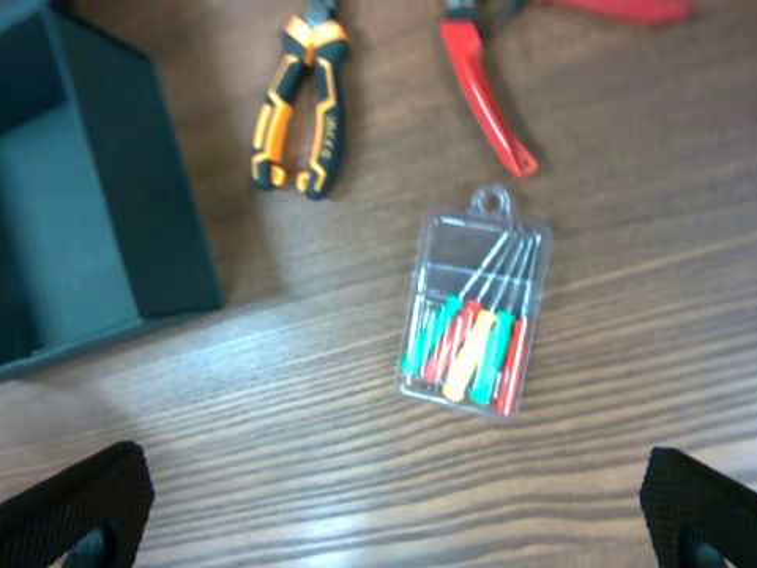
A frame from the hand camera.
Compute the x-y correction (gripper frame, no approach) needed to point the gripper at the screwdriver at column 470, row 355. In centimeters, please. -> right: 4.0cm and down: 8.5cm
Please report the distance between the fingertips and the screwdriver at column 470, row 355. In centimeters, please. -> roughly 19.5cm
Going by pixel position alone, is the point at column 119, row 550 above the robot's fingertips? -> no
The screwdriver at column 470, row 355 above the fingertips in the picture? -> yes
